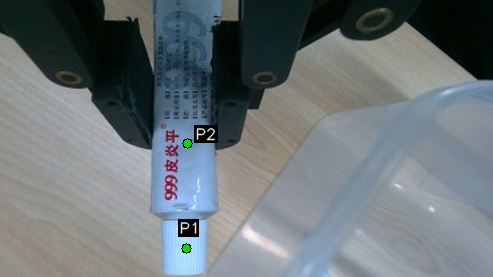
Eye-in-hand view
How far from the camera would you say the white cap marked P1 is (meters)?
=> 0.092 m.
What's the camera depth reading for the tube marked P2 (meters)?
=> 0.093 m.
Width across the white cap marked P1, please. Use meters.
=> 0.014 m.
